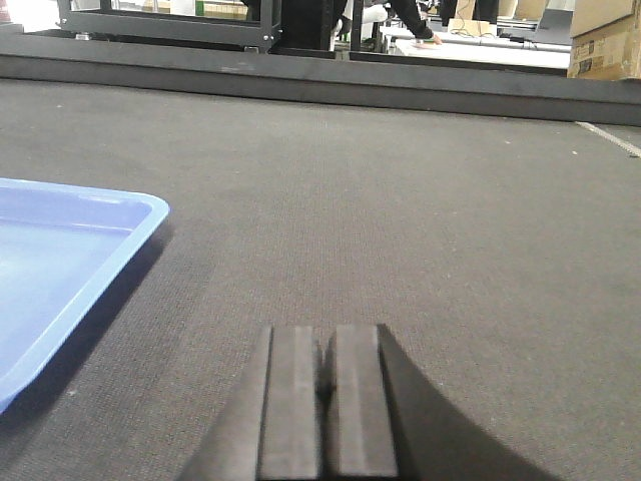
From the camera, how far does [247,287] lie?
1.232 ft

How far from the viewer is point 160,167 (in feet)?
1.97

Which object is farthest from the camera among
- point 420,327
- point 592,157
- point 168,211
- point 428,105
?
point 428,105

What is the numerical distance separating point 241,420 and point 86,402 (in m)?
0.22

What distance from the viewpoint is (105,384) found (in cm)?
27.8

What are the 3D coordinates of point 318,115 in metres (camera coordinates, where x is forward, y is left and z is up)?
(0.949, 0.001, 0.207)

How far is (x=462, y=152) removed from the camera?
752mm

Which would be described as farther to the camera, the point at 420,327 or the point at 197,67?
the point at 197,67

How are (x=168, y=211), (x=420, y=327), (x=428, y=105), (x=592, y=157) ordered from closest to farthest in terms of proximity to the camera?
(x=420, y=327) < (x=168, y=211) < (x=592, y=157) < (x=428, y=105)

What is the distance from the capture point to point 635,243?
513 mm

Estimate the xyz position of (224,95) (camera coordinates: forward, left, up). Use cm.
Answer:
(113.8, 21.6, 29.3)

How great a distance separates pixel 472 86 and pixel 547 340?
37.27 inches

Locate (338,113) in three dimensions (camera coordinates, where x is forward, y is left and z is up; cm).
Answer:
(100.4, -3.8, 22.3)

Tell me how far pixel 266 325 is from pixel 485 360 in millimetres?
180

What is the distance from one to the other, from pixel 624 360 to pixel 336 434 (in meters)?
0.35

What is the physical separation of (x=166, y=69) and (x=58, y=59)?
261 millimetres

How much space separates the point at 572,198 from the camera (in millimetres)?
610

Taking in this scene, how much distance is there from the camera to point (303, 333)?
0.345ft

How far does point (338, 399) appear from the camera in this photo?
89 millimetres

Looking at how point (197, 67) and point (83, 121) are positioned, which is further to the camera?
point (197, 67)

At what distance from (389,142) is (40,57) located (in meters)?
0.92

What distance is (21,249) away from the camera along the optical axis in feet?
1.26

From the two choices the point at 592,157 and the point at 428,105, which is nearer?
the point at 592,157
